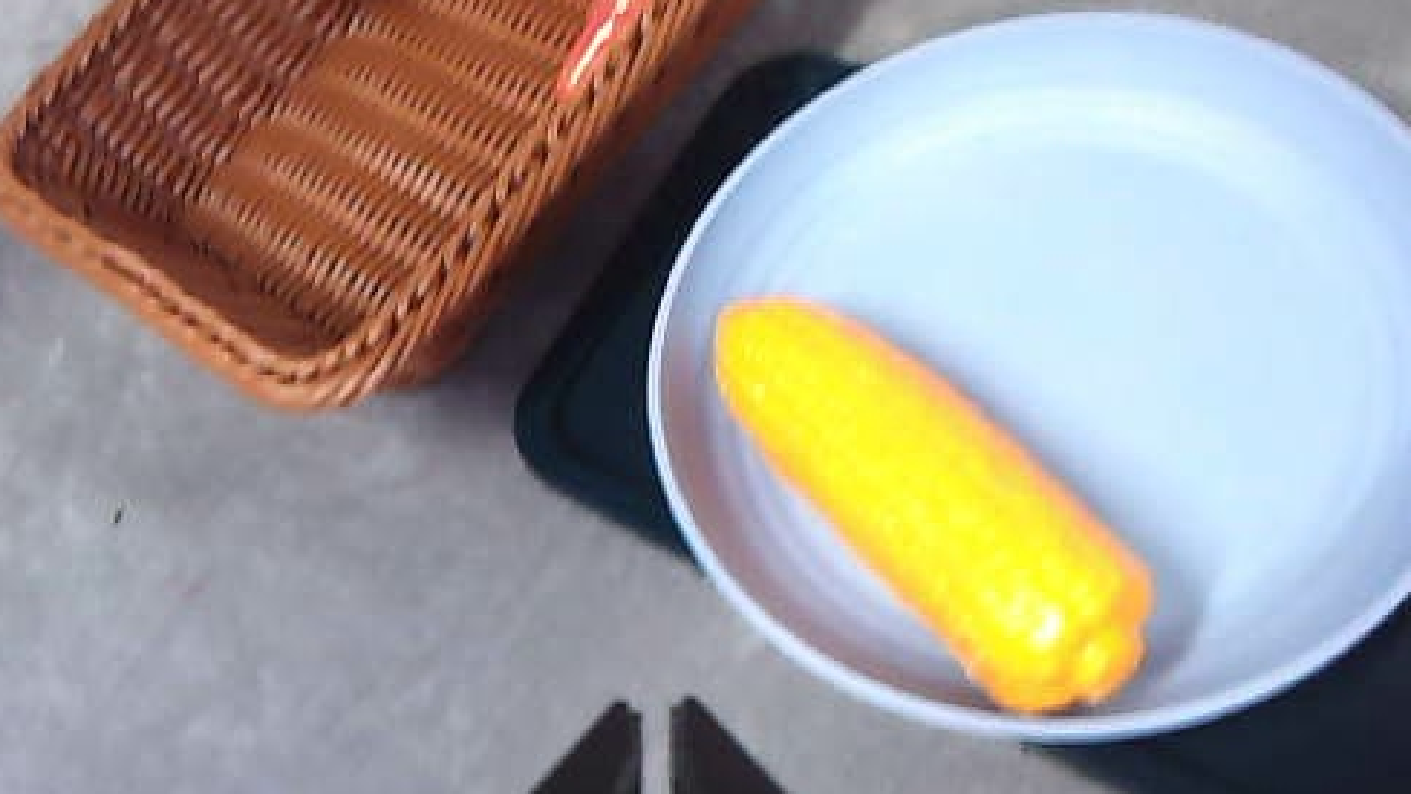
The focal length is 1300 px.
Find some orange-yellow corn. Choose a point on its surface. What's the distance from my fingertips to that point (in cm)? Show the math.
Where the fingertips would meet: pixel (659, 739), depth: about 12.3 cm
Orange-yellow corn: pixel (988, 547), depth: about 28.1 cm
Forward = object depth - fingertip depth = 28.1 - 12.3 = 15.8 cm
Right of the fingertips: about 7.2 cm
Down from the fingertips: about -0.4 cm
Total distance = sqrt(forward^2 + right^2 + down^2) = sqrt(15.8^2 + 7.2^2 + (-0.4)^2) = 17.4 cm
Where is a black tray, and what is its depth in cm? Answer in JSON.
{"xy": [1386, 783], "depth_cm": 27.9}
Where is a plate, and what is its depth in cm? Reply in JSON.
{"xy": [1187, 258], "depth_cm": 34.4}
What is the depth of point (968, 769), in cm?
30.9
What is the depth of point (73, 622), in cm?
40.4
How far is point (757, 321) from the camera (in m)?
0.338
